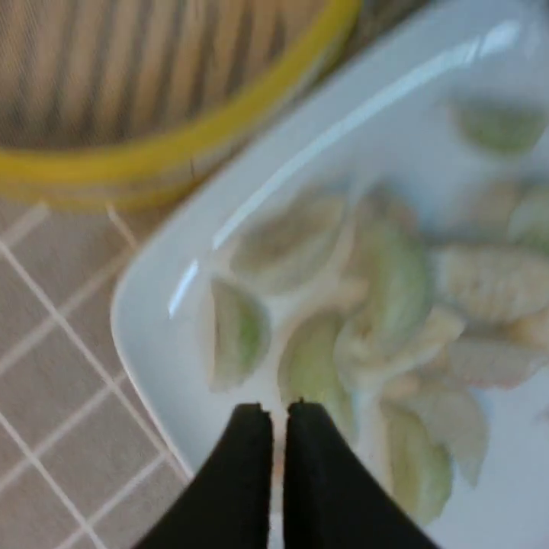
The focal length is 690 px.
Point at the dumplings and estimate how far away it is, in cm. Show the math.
Location: (492, 281)
Endpoints: (496, 324), (498, 243)
Apparent span = √((498 - 496)² + (324 - 243)²) = 81 px
Real span ≈ 3.6 cm
Depth = focal length × real span / apparent span = 690 × 3.6 / 81 = 30.7 cm
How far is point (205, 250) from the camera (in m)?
0.305
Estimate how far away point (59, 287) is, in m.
0.314
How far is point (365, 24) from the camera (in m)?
0.318
